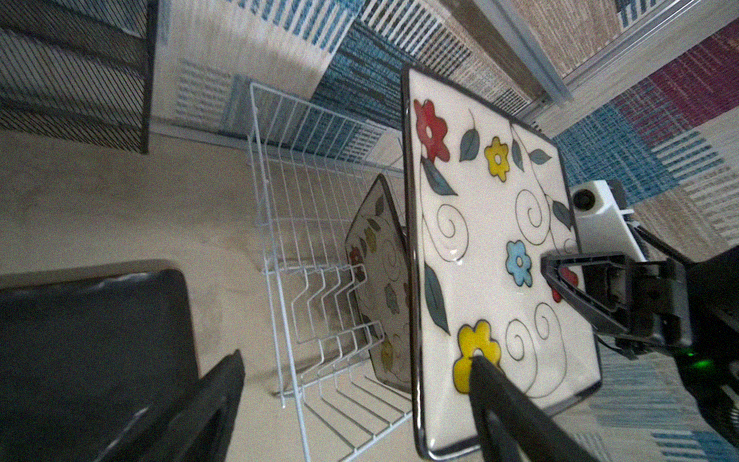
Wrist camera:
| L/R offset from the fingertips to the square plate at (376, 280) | Right by 1.3 inches |
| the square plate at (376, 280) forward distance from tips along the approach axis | 9.0 inches |
